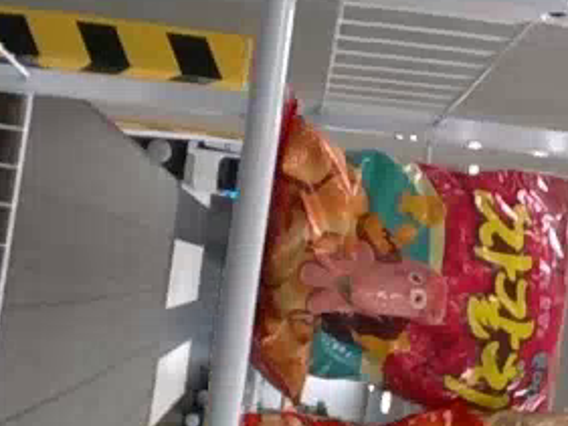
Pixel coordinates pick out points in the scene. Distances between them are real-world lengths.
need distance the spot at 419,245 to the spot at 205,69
126 centimetres
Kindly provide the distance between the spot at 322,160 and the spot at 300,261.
6 centimetres
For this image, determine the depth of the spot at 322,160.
43 centimetres
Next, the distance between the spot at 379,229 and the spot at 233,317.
17 centimetres
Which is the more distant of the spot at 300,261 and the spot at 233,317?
the spot at 300,261
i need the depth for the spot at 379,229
47 centimetres
